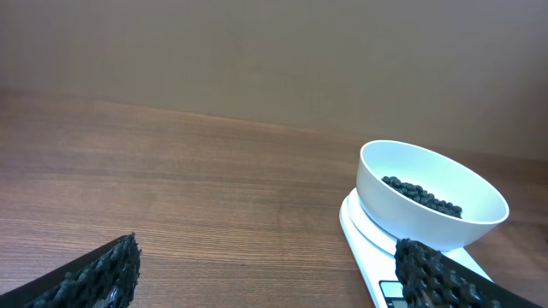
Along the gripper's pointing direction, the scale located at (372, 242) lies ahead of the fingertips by 17 cm.
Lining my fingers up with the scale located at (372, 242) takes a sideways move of 11 cm right.
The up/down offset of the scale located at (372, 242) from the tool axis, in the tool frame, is 16 cm down.
